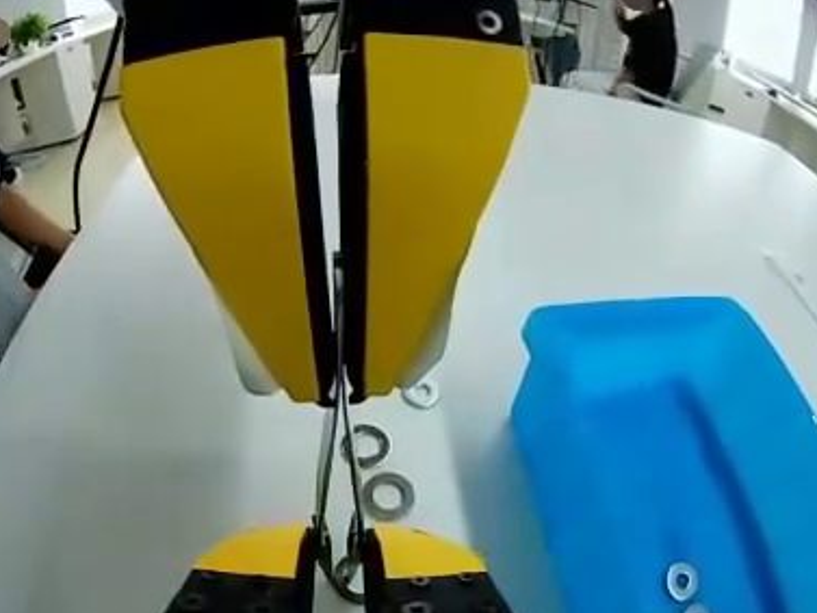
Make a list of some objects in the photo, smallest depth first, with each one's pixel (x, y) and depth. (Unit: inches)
- metal washer: [681, 579], 4.6 in
- metal washer: [423, 395], 7.5 in
- green potted plant: [31, 29], 92.1 in
- white desk: [96, 31], 107.8 in

